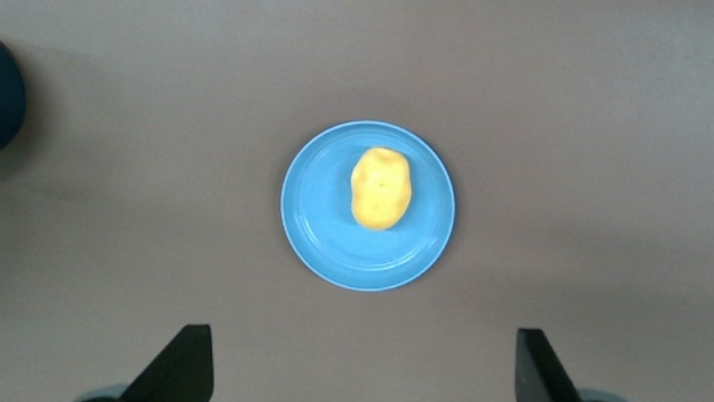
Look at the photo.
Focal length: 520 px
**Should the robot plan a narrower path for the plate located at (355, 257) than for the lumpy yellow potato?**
No

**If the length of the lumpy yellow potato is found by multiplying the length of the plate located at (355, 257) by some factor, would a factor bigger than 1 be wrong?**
Yes

